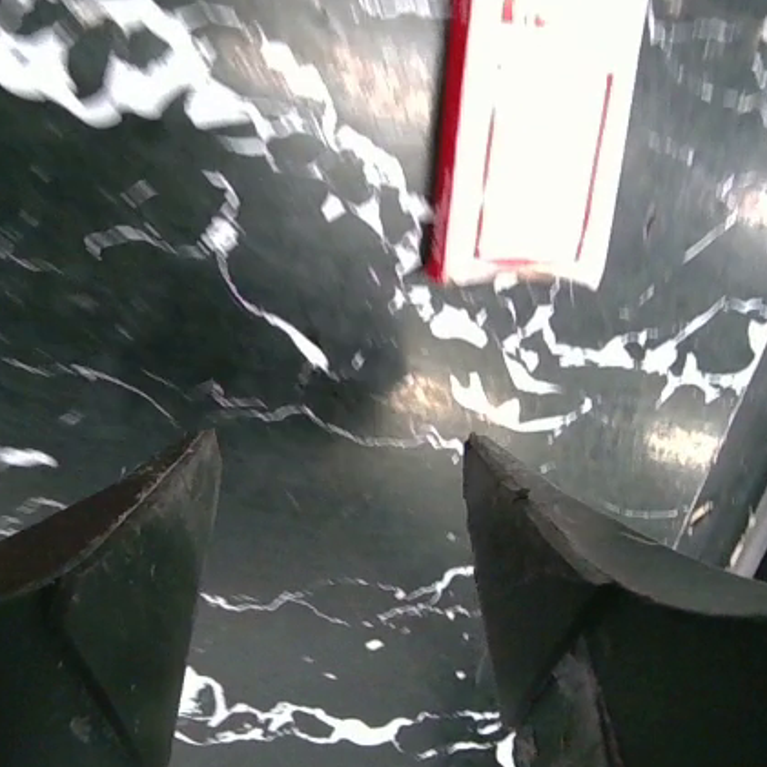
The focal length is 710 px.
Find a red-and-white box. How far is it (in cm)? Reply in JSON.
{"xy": [549, 17], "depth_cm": 14.4}
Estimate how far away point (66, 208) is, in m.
0.15
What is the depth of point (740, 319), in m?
0.19
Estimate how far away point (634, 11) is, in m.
0.15
